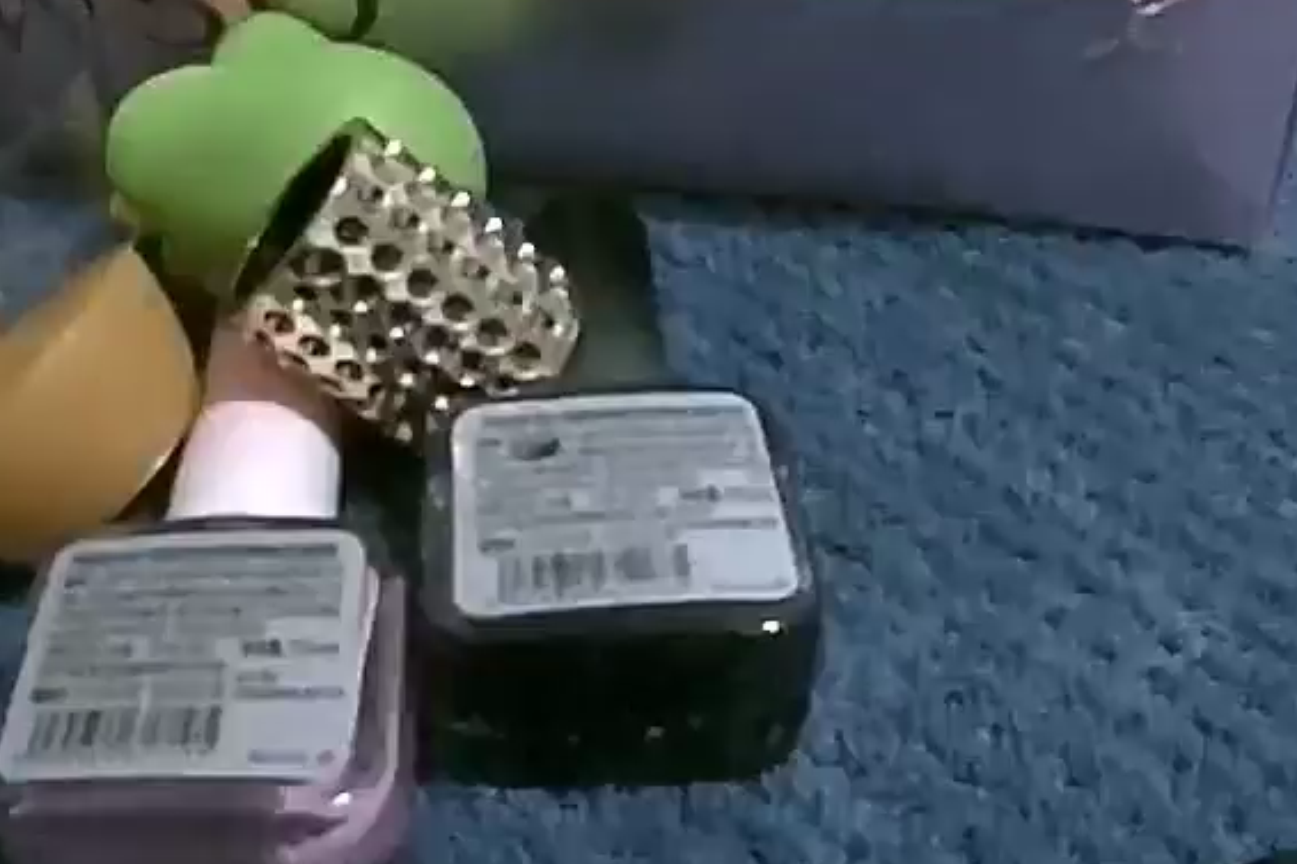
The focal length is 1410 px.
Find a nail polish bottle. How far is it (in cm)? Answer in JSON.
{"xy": [200, 745], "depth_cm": 10.4}
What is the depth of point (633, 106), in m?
0.185
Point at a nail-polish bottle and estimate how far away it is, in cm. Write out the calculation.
Pixel: (619, 571)
Edges: (425, 490), (794, 490)
Span in the image = 794 − 425 = 369 px
Real span ≈ 3.3 cm
Depth = focal length × real span ÷ span in the image = 1410 × 3.3 ÷ 369 = 12.6 cm
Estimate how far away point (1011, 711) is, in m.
0.131
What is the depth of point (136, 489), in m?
0.137
